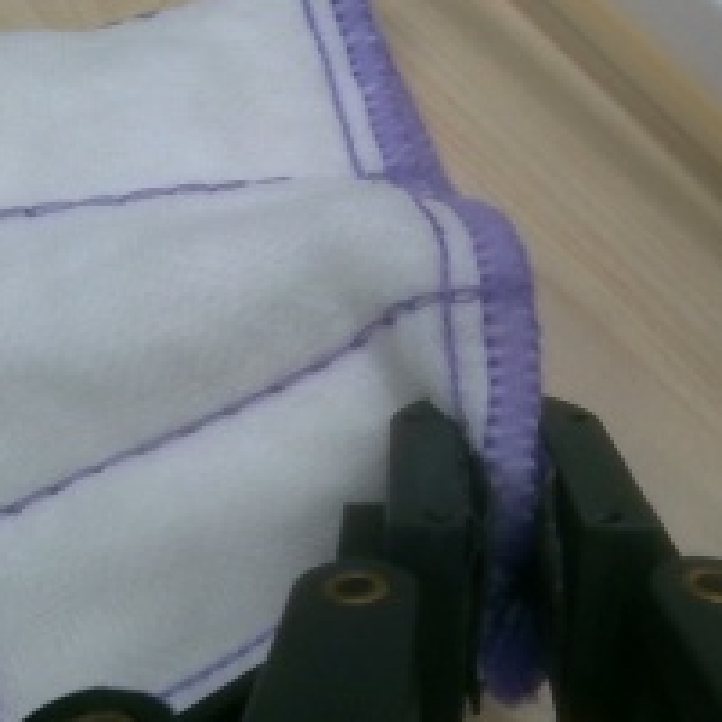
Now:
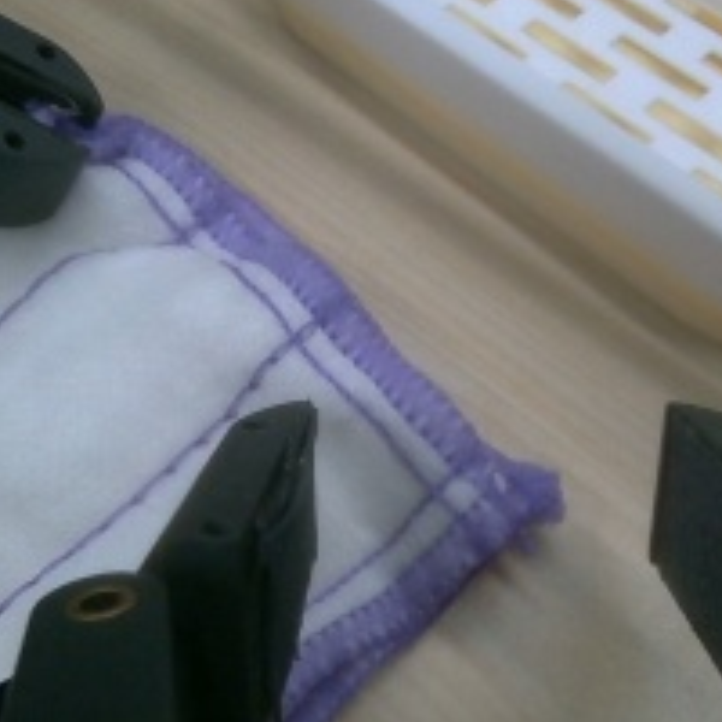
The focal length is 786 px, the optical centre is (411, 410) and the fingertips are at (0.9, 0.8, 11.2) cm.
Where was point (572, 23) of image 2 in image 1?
out of view
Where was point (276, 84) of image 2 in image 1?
out of view
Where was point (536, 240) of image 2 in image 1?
[671, 147]
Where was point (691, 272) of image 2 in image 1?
out of view
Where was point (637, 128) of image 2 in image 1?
out of view
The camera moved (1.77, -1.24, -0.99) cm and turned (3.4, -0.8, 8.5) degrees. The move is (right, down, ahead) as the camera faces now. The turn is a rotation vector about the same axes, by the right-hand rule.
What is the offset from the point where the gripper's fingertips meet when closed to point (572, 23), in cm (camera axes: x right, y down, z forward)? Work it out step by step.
In image 1: out of view, so can't triangulate
Depth by eye ≈ 16.2 cm
Right of the camera = (x - centre x) · depth / focal length = (572 - 411) · 16.2 / 786 = 3.3 cm
Down from the camera = (y - centre y) · depth / focal length = (23 - 410) · 16.2 / 786 = -8.0 cm
From the fingertips = (right, down, depth) - fingertips = (3.3, -8.0, 16.2) - (0.9, 0.8, 11.2) = (2.4, -8.8, 5.0) cm
If I closed now, would that point be between the fingertips? no
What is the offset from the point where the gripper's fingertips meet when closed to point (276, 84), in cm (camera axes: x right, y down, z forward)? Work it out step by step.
In image 1: out of view, so can't triangulate
Depth by eye ≈ 17.4 cm
Right of the camera = (x - centre x) · depth / focal length = (276 - 411) · 17.4 / 786 = -3.0 cm
Down from the camera = (y - centre y) · depth / focal length = (84 - 410) · 17.4 / 786 = -7.2 cm
From the fingertips = (right, down, depth) - fingertips = (-3.0, -7.2, 17.4) - (0.9, 0.8, 11.2) = (-3.9, -8.0, 6.2) cm
If I closed now, would that point be between the fingertips? no
